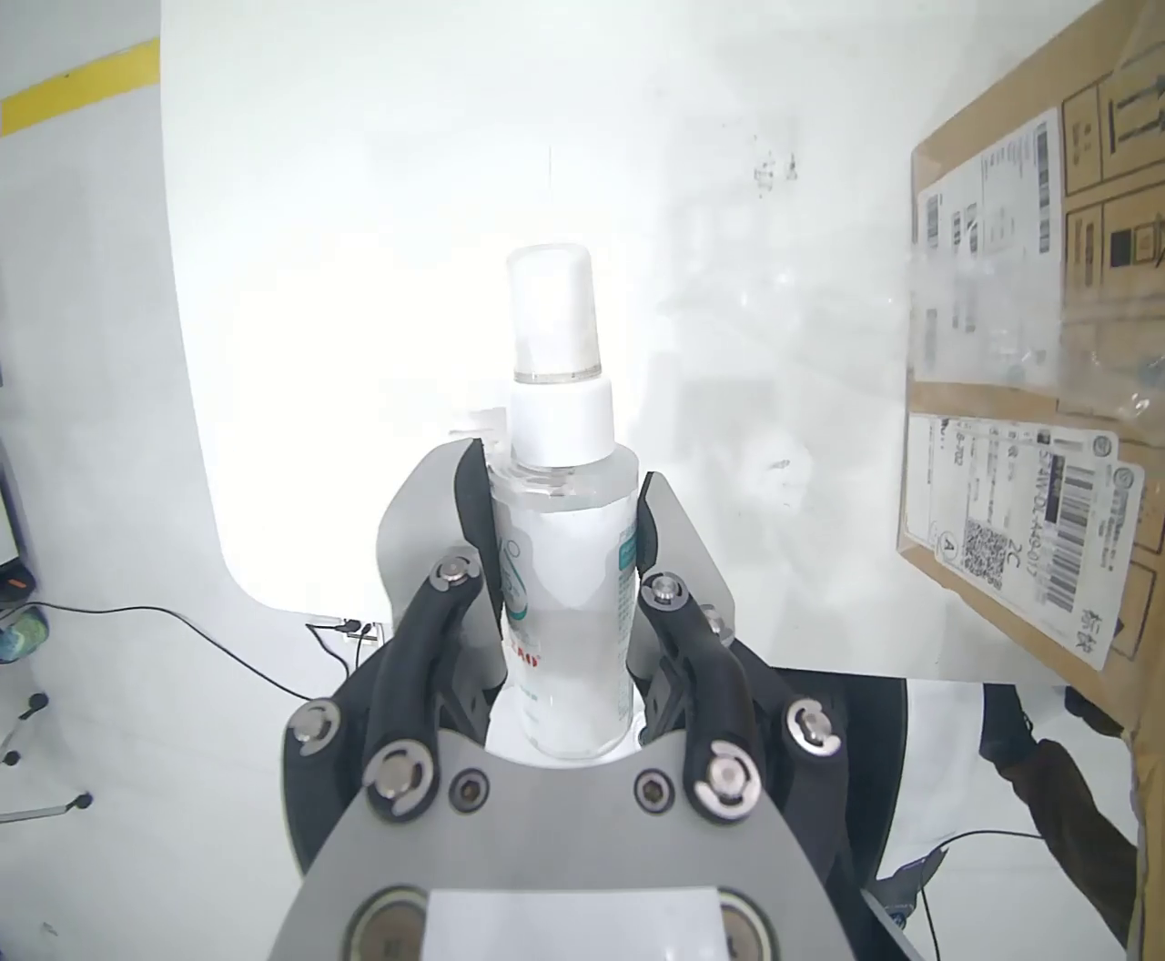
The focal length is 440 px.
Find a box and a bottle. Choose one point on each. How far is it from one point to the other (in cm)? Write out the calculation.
Box: pixel (1033, 475), depth: about 16.4 cm
Bottle: pixel (564, 485), depth: about 10.6 cm
Gap in the image plane: about 19.0 cm
Depth gap = 16.4 - 10.6 = 5.8 cm
Straight-line distance = sqrt(gap in the image plane^2 + depth gap^2) = sqrt(19.0^2 + 5.8^2) = 19.9 cm
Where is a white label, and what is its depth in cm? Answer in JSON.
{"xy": [1029, 511], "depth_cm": 16.6}
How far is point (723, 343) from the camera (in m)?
0.26
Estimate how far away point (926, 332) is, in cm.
22.4
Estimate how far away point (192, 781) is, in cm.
136.7
